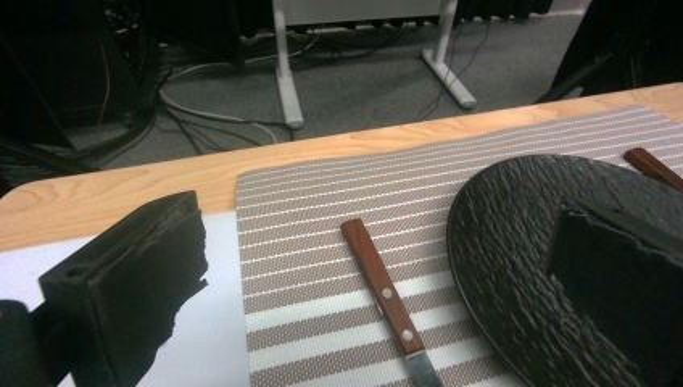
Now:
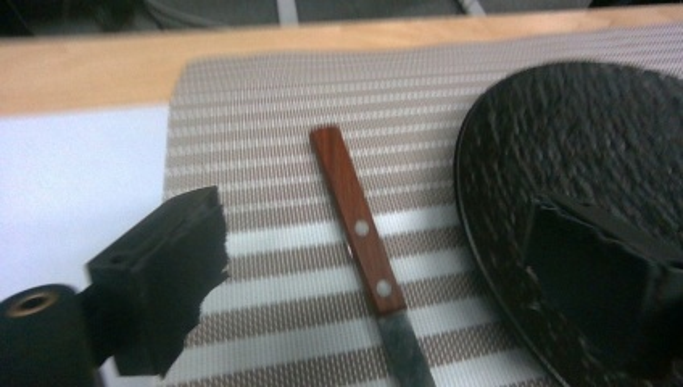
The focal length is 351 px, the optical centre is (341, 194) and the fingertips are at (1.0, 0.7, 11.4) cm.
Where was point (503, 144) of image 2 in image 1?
[481, 222]
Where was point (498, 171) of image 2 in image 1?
[479, 243]
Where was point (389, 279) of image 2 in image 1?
[411, 328]
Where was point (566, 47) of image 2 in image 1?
[524, 138]
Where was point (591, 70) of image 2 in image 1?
[539, 160]
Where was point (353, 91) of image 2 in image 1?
[367, 188]
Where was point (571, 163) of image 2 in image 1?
[533, 232]
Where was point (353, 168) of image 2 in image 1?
[375, 248]
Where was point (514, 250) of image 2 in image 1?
[496, 300]
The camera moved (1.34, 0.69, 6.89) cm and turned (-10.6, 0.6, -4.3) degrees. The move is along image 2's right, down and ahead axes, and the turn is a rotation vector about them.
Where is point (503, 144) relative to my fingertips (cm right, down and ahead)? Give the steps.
Match in image 1: (481, 222)
Lens distortion: small
Without the rotation = (481, 222) rotated by (10.6, -0.6, 4.3) degrees = (477, 167)
Shift in x = 477 − 503 = -26 px
Pixels from centre = 477 − 341 = 136 px
Depth = (focal length × move right − pixels from centre × move ahead) / shift = (351 × 1.34 − 136 × 6.89) / (-26) = (470.34 − 937.04) / (-26) = -466.7 / (-26) = 17.9 cm
Right of the camera = (x − centre x) × depth / focal length = (503 − 341) × 17.9 / 351 = 8.3 cm
Down from the camera = (y − centre y) × depth / focal length = (144 − 194) × 17.9 / 351 = -2.5 cm
From the fingertips = (right, down, depth) − fingertips = (8.3, -2.5, 17.9) − (1.0, 0.7, 11.4) = (7.3, -3.2, 6.5) cm
Would the fingertips close on that exact spot? no
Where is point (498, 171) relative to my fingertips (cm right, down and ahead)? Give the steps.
Match in image 1: (479, 243)
Lens distortion: small
Without the rotation = (479, 243) rotated by (10.6, -0.6, 4.3) degrees = (472, 188)
Shift in x = 472 − 498 = -26 px
Pixels from centre = 472 − 341 = 131 px
Depth = (focal length × move right − pixels from centre × move ahead) / shift = (351 × 1.34 − 131 × 6.89) / (-26) = (470.34 − 902.59) / (-26) = -432.25 / (-26) = 16.6 cm
Right of the camera = (x − centre x) × depth / focal length = (498 − 341) × 16.6 / 351 = 7.4 cm
Down from the camera = (y − centre y) × depth / focal length = (171 − 194) × 16.6 / 351 = -1.1 cm
From the fingertips = (right, down, depth) − fingertips = (7.4, -1.1, 16.6) − (1.0, 0.7, 11.4) = (6.4, -1.8, 5.2) cm
Would the fingertips close on that exact spot? no
